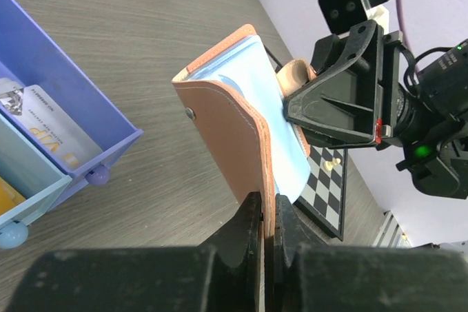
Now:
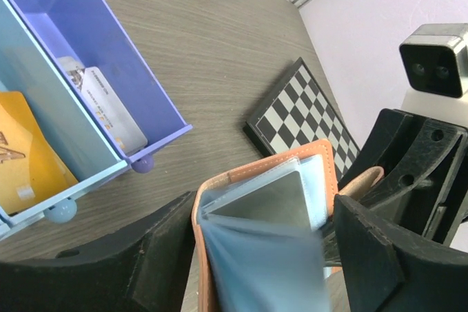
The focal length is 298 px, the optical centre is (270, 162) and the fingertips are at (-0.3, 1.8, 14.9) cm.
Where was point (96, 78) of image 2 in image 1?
[37, 96]
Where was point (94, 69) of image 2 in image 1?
[35, 87]
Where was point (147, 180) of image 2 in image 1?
[109, 192]
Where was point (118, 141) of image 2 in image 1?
[71, 157]
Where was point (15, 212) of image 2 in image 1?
out of view
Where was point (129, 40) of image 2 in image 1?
[61, 52]
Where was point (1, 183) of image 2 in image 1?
out of view
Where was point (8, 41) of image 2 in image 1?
out of view
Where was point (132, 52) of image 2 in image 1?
[67, 64]
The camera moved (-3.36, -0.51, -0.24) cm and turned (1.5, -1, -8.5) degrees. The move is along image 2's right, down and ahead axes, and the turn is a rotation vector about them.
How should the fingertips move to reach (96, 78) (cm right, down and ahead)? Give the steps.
Same point in image 1: (37, 96)
Lens distortion: small
With the camera's turn undone = (37, 96) rotated by (-1.5, 1, 8.5) degrees = (58, 72)
Disparity in x = 58 - 96 = -38 px
Pixels from centre = 58 - 270 = -212 px
Depth = (focal length * move right - pixels from centre * move ahead) / disparity = (298 * (-3.36) - (-212) * (-0.24)) / (-38) = (-1001.28 - 50.88) / (-38) = -1052.16 / (-38) = 27.7 cm
Right of the camera: about -16.4 cm
Down from the camera: about -7.9 cm
From the fingertips = (right, down, depth) - fingertips = (-16.4, -7.9, 27.7) - (-0.3, 1.8, 14.9) = (-16.1, -9.7, 12.8) cm
Would the fingertips close on that exact spot? no
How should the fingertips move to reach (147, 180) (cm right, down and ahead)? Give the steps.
Same point in image 1: (109, 192)
Lens distortion: small
With the camera's turn undone = (109, 192) rotated by (-1.5, 1, 8.5) degrees = (112, 176)
Disparity in x = 112 - 147 = -35 px
Pixels from centre = 112 - 270 = -158 px
Depth = (focal length * move right - pixels from centre * move ahead) / disparity = (298 * (-3.36) - (-158) * (-0.24)) / (-35) = (-1001.28 - 37.92) / (-35) = -1039.2 / (-35) = 29.7 cm
Right of the camera = (x - centre x) * depth / focal length = (147 - 270) * 29.7 / 298 = -12.3 cm
Down from the camera = (y - centre y) * depth / focal length = (180 - 162) * 29.7 / 298 = 1.8 cm
From the fingertips = (right, down, depth) - fingertips = (-12.3, 1.8, 29.7) - (-0.3, 1.8, 14.9) = (-12.0, 0.0, 14.8) cm
Would the fingertips close on that exact spot? no
